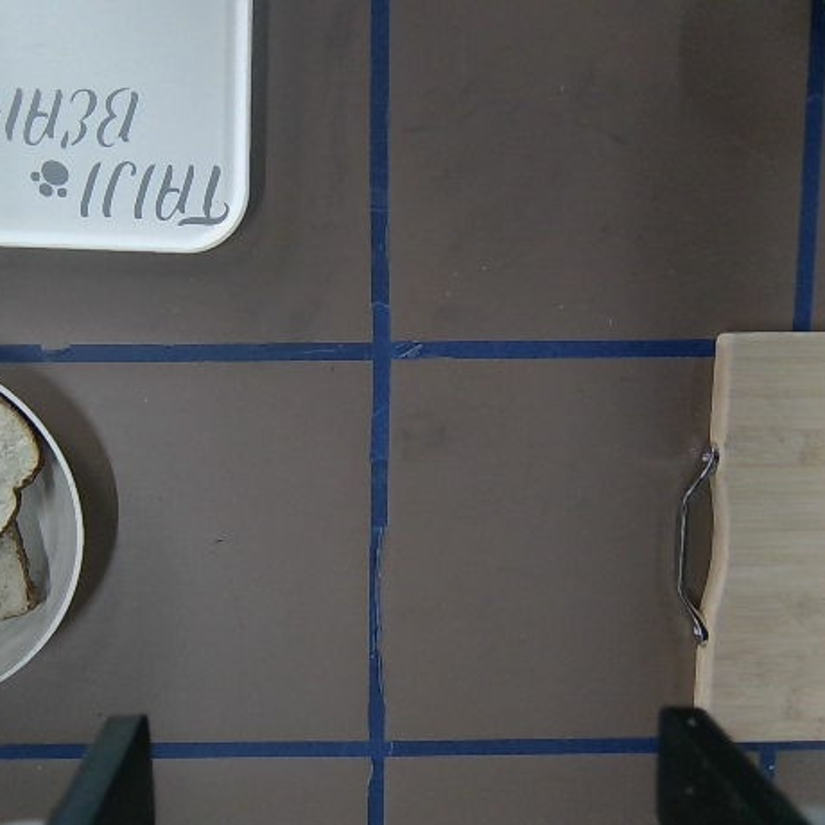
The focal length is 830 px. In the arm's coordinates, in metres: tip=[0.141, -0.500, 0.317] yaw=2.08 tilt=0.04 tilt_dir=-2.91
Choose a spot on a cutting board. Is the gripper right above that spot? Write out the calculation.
Cutting board: at (802, 659)
Going straight down, the gripper lands at: (354, 488)
Gap right in the image ≈ 0.254 m
Gap up in the image ≈ -0.104 m
Image right, in the arm's axes = (cos(yaw), sin(yaw)) = (cos(2.08), sin(2.08)) = (-0.487, 0.873)
Image up, in the arm's axes = (-sin(yaw), cos(yaw)) = (-0.873, -0.487)
Move = gap right · image right + gap up · image up = 0.254 · (-0.487, 0.873) + (-0.104) · (-0.873, -0.487) = (-0.033, 0.272) m
New position = tip + move = (0.141, -0.500) + (-0.033, 0.272) = (0.108, -0.228) m
Length of the move = √((-0.033)² + 0.272²) = 0.274 m
Lined up (within 0.02 m)? 0.274 ≥ 0.02, so no
